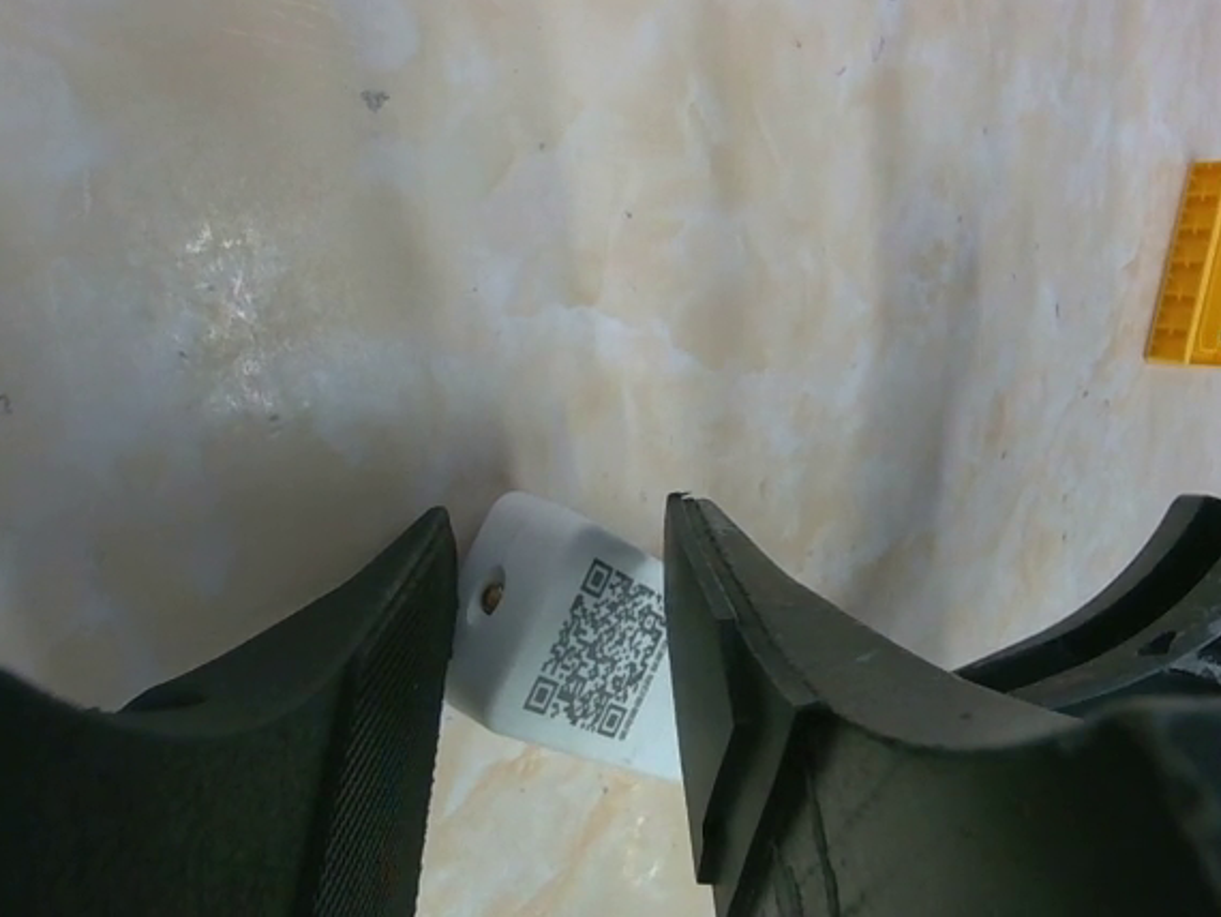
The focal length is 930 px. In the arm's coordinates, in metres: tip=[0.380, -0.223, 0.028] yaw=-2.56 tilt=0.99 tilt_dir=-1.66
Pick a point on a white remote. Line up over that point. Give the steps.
White remote: at (562, 675)
Spot straight below the gripper: (567, 523)
Offset right in the image: about -0.005 m
Offset up in the image: about -0.023 m
Image right, in the arm's axes = (cos(yaw), sin(yaw)) = (cos(-2.56), sin(-2.56)) = (-0.836, -0.549)
Image up, in the arm's axes = (-sin(yaw), cos(yaw)) = (0.549, -0.836)
Move = offset right * image right + offset up * image up = -0.005 * (-0.836, -0.549) + (-0.023) * (0.549, -0.836) = (-0.008, 0.022) m
New position = tip + move = (0.380, -0.223) + (-0.008, 0.022) = (0.372, -0.201) m
Distance to move = sqrt((-0.008)^2 + 0.022^2) = 0.023 m
Lined up before moving (within 0.02 m)? 0.023 >= 0.02, so no
